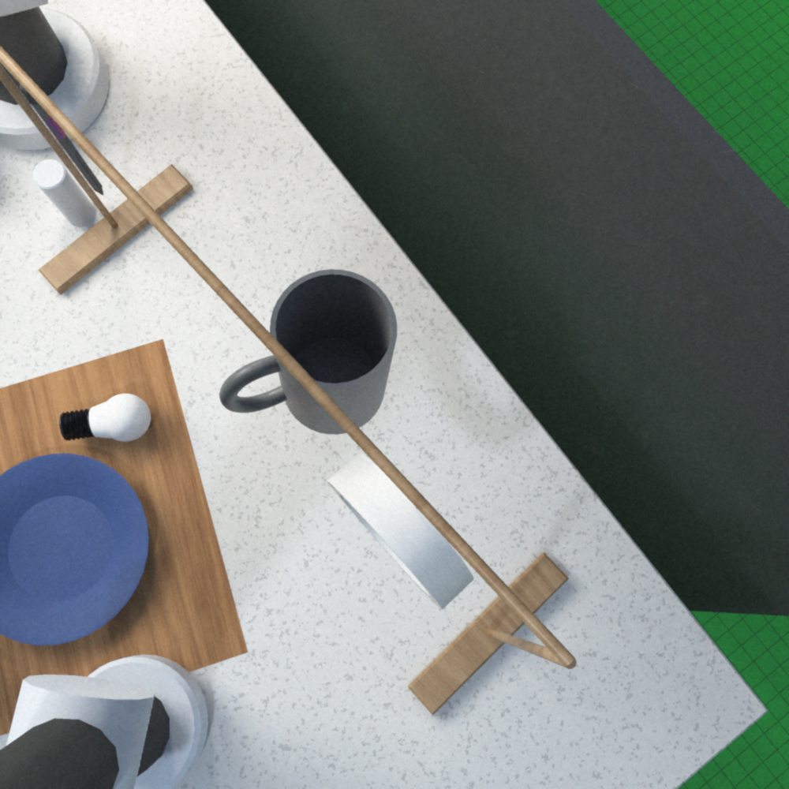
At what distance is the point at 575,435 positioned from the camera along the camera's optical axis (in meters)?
1.127

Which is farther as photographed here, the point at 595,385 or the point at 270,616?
the point at 595,385

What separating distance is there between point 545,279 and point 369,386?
1.612 ft

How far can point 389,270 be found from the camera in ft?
2.527

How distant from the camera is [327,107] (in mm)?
1182

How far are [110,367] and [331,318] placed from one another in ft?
1.069

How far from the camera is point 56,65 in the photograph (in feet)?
2.494

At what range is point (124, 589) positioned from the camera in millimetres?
683

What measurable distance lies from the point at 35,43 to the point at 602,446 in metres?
0.774

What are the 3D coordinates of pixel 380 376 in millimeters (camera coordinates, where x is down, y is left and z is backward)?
(-10, 8, -447)

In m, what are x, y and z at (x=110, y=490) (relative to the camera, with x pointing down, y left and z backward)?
(0.083, 0.245, -0.706)

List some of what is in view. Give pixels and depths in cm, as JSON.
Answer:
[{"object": "cylinder", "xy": [64, 192], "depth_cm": 71.8}]

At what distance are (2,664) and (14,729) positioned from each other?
198 millimetres

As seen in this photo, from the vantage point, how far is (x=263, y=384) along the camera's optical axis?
743mm

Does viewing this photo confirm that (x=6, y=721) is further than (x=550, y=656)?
Yes

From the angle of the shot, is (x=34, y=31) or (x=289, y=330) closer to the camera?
(x=289, y=330)

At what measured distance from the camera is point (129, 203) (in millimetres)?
772

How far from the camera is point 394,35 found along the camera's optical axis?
2.740ft
